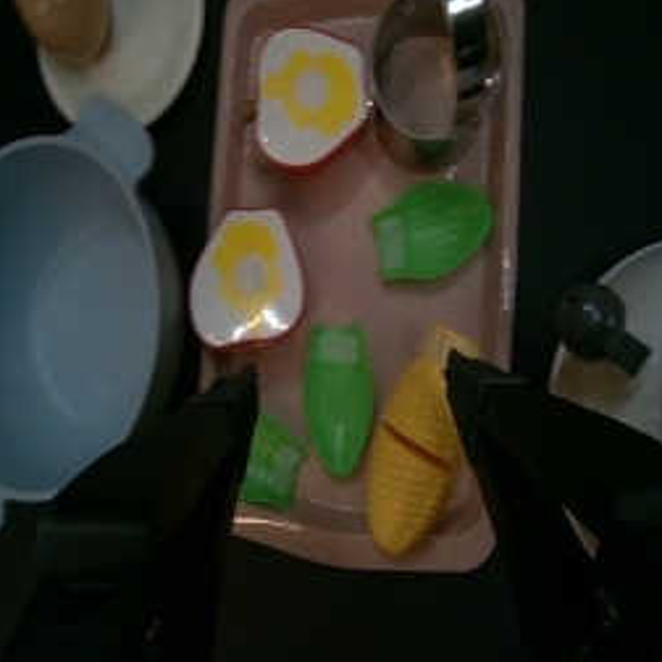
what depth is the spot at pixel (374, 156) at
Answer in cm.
Relative to the camera, the spot at pixel (374, 156) sits at a depth of 22.4 cm.
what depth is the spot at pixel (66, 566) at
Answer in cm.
Relative to the camera, the spot at pixel (66, 566) sits at a depth of 7.1 cm.
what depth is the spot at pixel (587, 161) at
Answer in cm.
Relative to the camera, the spot at pixel (587, 161) sits at a depth of 20.9 cm.
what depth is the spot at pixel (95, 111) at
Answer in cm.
Relative to the camera, the spot at pixel (95, 111) sits at a depth of 19.6 cm.
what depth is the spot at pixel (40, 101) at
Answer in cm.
Relative to the camera, the spot at pixel (40, 101) sits at a depth of 25.6 cm.
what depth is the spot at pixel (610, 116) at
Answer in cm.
Relative to the camera, the spot at pixel (610, 116) sits at a depth of 20.9 cm.
